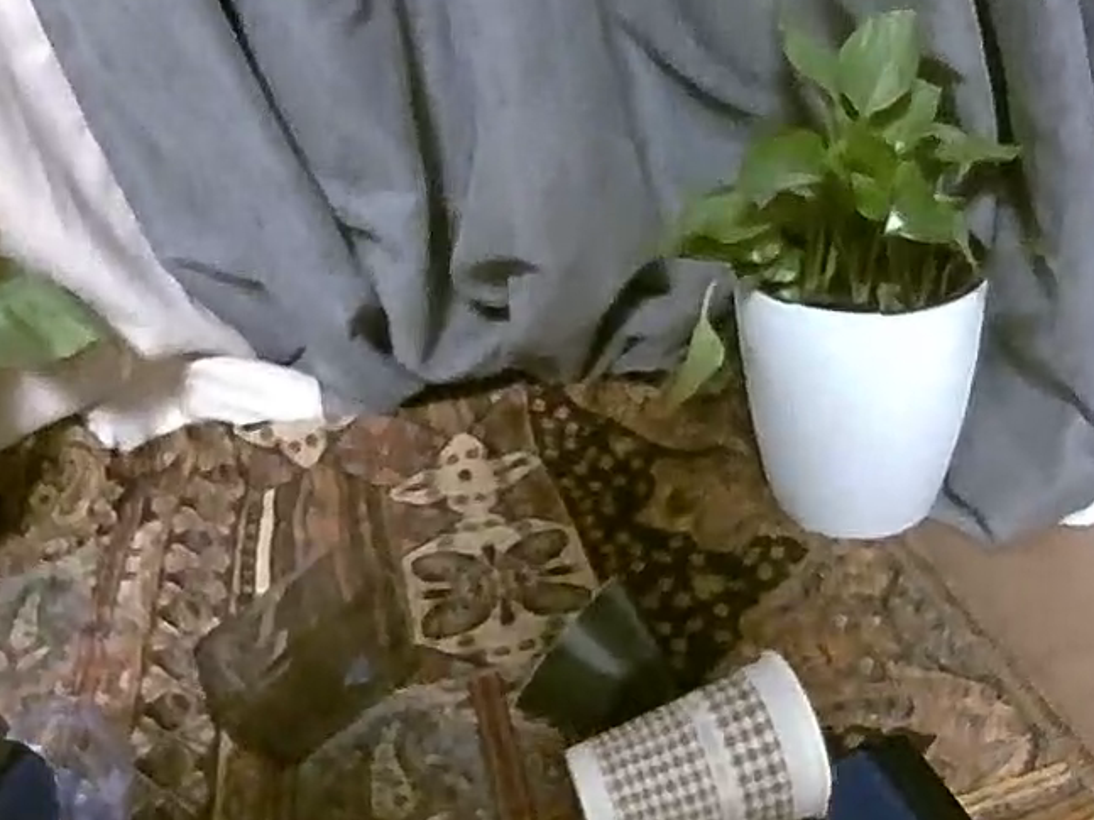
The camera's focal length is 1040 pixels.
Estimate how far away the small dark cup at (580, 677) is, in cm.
46.1
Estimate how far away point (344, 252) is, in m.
0.636
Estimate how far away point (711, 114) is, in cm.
62.8
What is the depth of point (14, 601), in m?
0.630
